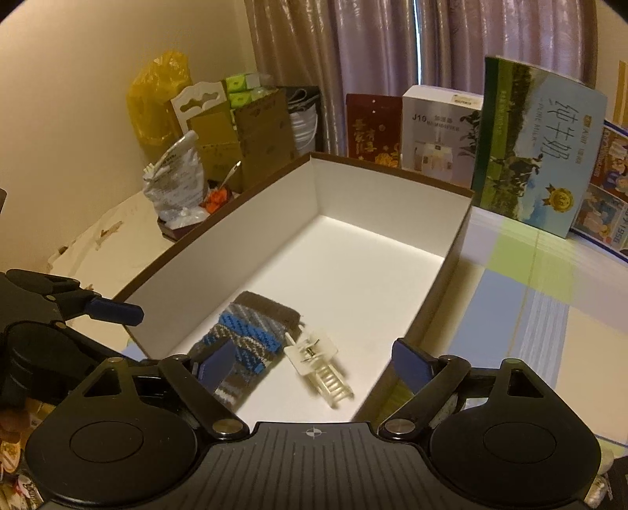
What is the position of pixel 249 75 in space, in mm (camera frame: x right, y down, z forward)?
(-285, -873, 1081)

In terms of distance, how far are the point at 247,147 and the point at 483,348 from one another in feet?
3.397

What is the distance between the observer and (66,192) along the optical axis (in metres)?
1.013

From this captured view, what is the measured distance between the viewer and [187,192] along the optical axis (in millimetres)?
1003

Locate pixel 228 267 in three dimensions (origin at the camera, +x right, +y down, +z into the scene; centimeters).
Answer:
(-10.5, -0.4, 35.6)

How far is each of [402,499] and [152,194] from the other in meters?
1.127

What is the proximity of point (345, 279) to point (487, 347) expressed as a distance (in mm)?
195

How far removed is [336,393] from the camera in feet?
0.837

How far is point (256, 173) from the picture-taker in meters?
1.131

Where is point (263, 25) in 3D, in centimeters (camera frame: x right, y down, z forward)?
(-29.7, -145.2, 127.2)

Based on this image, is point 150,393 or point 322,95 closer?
point 150,393

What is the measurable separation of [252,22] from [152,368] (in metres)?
1.939

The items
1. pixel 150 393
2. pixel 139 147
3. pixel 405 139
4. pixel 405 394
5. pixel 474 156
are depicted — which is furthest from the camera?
pixel 139 147

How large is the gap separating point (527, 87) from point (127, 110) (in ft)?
5.209

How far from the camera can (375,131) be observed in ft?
1.585

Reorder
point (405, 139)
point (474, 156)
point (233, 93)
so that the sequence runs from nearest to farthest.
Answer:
1. point (474, 156)
2. point (405, 139)
3. point (233, 93)

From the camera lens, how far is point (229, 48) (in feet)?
4.483

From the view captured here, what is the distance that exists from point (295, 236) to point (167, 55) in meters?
1.360

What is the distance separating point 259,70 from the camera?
149.6cm

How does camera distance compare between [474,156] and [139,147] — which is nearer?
[474,156]

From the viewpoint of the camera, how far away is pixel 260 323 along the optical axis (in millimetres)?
312

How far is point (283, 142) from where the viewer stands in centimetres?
125.2

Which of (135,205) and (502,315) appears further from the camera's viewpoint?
(135,205)
